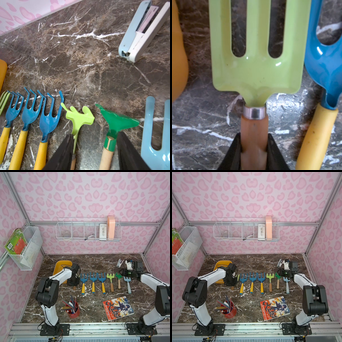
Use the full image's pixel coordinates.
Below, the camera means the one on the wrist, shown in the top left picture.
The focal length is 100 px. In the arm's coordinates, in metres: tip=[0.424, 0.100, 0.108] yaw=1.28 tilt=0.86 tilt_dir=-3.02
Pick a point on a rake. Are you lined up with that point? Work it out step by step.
Rake: at (1, 104)
Going straight down, the gripper lands at: (116, 130)
Offset right in the image ≈ -0.414 m
Offset up in the image ≈ 0.060 m
Image right, in the arm's axes = (cos(yaw), sin(yaw)) = (cos(1.28), sin(1.28)) = (0.287, 0.958)
Image up, in the arm's axes = (-sin(yaw), cos(yaw)) = (-0.958, 0.287)
Move = offset right · image right + offset up · image up = -0.414 · (0.287, 0.958) + 0.060 · (-0.958, 0.287) = (-0.176, -0.379) m
New position = tip + move = (0.424, 0.100) + (-0.176, -0.379) = (0.248, -0.279) m
Distance to move = √((-0.176)² + (-0.379)²) = 0.418 m
Lined up (within 0.02 m)? 0.418 ≥ 0.02, so no
